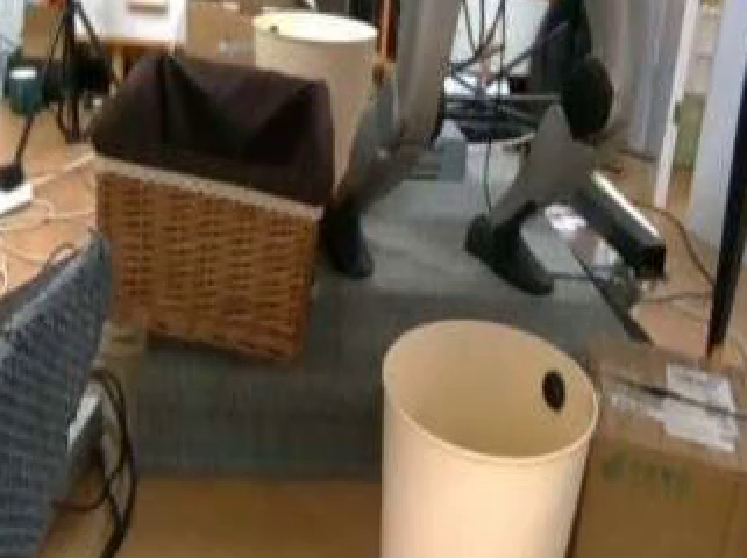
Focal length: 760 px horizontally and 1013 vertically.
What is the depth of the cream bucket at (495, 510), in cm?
76.4
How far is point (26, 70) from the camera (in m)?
2.288
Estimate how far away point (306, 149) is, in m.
1.352
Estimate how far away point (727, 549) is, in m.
0.819
